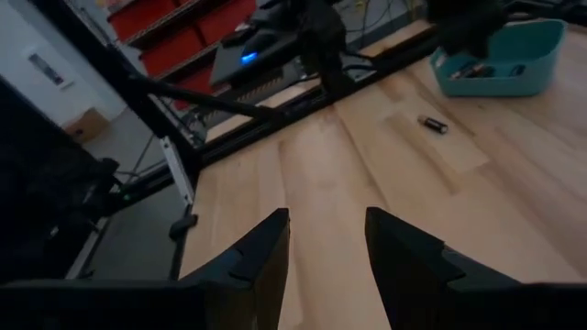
forward reach from fingertips to the small dark battery at pixel (431,123) = 33.5 cm
required lateral move for the small dark battery at pixel (431,123) = right
